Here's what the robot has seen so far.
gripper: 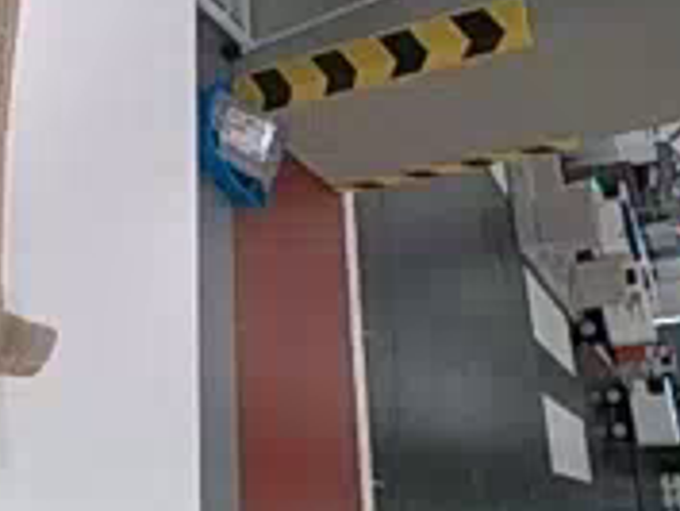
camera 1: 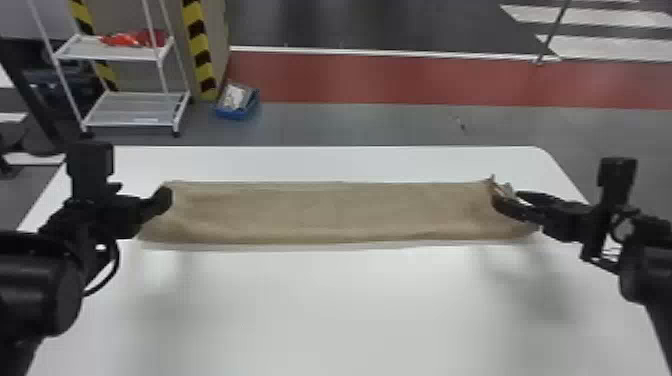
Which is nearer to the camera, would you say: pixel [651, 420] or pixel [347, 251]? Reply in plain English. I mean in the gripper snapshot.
Pretty sure it's pixel [347, 251].
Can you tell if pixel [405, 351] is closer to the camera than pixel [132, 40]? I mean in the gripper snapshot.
no
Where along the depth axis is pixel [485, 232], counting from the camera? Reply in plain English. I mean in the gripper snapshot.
I'd say 18.2 feet.
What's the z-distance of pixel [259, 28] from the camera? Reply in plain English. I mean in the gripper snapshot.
Approximately 7.7 feet.
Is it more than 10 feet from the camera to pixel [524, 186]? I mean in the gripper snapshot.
yes
